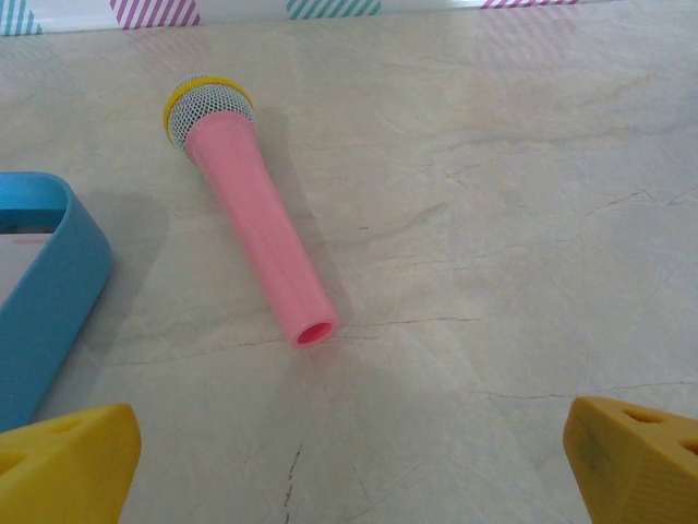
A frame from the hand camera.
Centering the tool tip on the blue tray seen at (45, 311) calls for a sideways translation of 12.2 centimeters to the left.
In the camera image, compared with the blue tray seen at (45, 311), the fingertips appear lower.
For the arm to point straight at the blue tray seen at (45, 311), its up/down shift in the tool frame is 2.1 centimeters down.
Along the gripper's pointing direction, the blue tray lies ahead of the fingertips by 7.7 centimeters.
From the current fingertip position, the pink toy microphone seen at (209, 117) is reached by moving 7.3 centimeters to the left, 4.2 centimeters up and 16.6 centimeters forward.
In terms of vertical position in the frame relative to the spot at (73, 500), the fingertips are further up.
